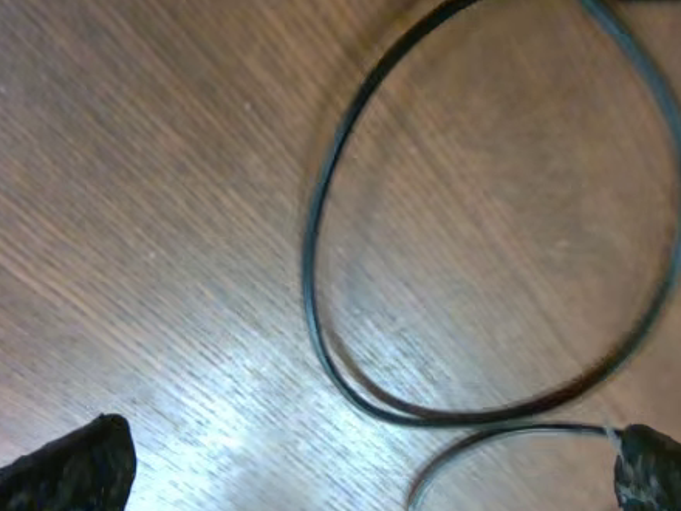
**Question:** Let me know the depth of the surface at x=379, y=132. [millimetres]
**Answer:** about 126 mm

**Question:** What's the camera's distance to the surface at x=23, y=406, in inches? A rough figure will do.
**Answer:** about 6 in

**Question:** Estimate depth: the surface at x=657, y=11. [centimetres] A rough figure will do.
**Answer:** about 12 cm

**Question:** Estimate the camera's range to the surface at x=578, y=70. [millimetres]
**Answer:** about 121 mm

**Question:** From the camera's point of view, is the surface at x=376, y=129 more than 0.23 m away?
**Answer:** nope

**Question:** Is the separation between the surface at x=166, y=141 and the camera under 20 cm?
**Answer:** yep

